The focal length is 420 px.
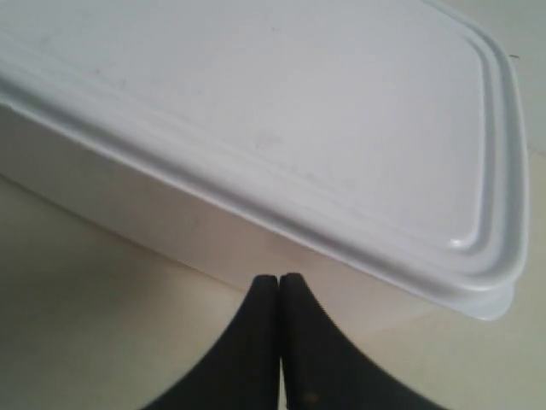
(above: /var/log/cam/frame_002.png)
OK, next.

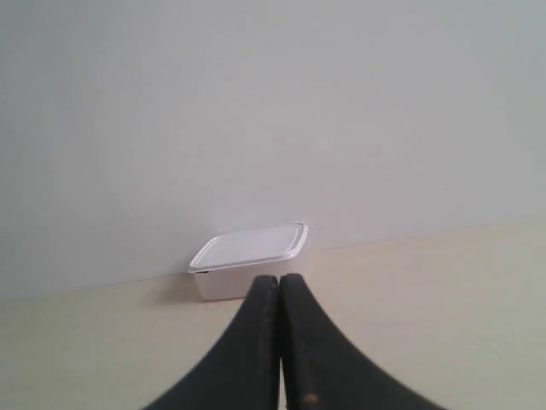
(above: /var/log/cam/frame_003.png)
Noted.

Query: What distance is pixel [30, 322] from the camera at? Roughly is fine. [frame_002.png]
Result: 6 inches
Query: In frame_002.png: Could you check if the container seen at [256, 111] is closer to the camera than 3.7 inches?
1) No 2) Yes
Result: 1) No
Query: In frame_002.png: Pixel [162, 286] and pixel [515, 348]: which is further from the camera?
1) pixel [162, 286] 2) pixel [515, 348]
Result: 2) pixel [515, 348]
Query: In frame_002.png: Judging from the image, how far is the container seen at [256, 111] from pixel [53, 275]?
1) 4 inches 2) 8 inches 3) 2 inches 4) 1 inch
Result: 1) 4 inches
